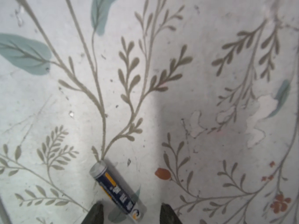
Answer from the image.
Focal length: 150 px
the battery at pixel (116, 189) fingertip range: 1.9 centimetres
